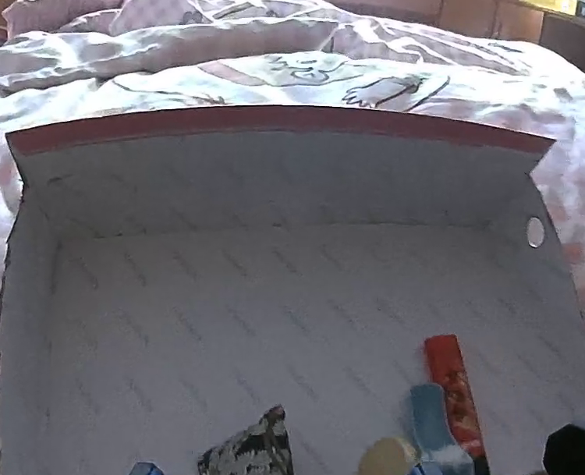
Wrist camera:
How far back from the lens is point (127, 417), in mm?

207

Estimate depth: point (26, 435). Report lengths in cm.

17.4

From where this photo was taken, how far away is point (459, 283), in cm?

27.5

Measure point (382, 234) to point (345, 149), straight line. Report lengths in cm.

7.3

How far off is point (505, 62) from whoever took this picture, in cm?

103.5

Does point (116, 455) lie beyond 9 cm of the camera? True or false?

true

